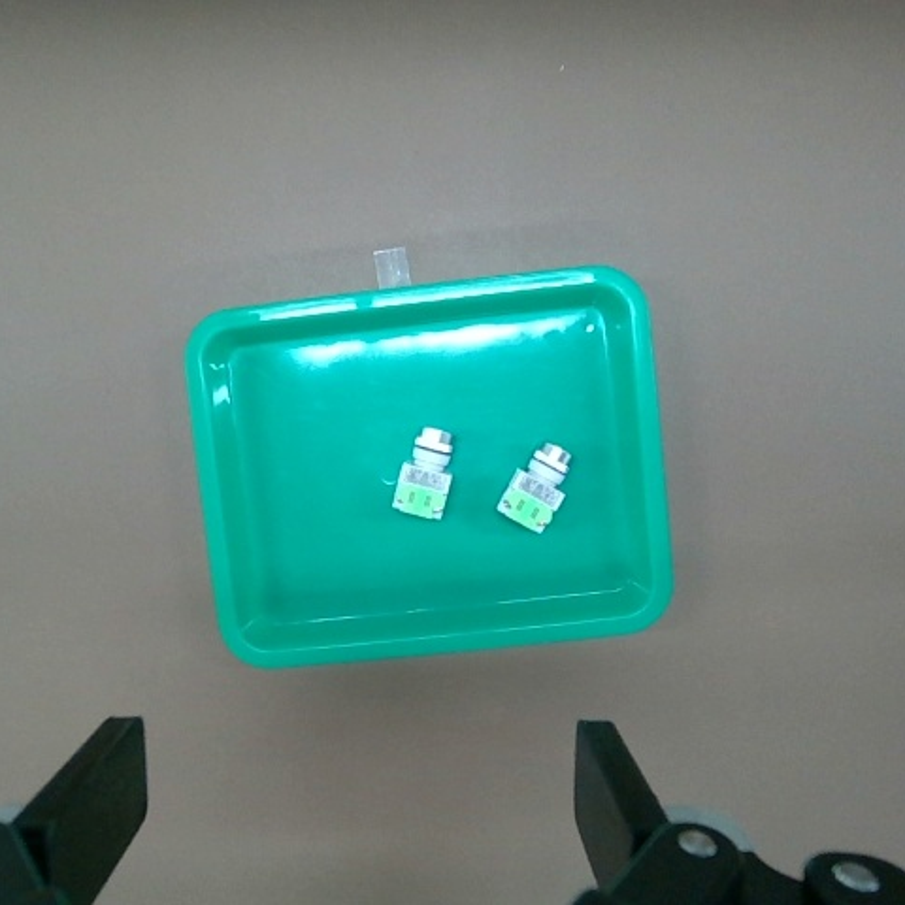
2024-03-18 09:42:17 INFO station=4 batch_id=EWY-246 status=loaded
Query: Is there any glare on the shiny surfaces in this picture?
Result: Yes, bright glare is visible
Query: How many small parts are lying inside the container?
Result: Two
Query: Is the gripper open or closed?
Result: Open
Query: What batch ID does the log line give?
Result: EWY-246
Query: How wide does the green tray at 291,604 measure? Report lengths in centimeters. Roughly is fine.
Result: 33 cm
